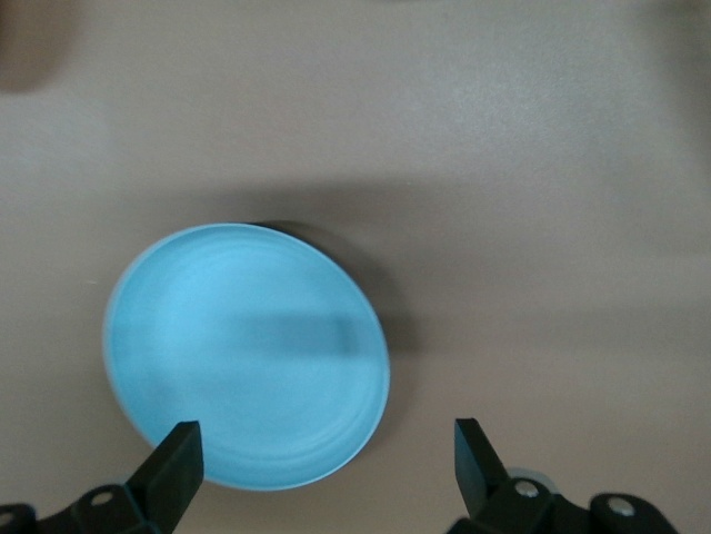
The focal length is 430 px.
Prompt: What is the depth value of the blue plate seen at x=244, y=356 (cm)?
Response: 31.7

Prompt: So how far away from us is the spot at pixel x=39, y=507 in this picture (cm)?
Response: 38.5

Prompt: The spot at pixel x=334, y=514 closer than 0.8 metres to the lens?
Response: Yes.

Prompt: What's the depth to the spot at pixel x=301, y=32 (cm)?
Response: 25.7

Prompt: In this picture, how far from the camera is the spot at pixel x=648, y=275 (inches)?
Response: 10.6

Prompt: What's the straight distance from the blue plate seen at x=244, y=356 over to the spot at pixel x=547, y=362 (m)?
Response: 0.214

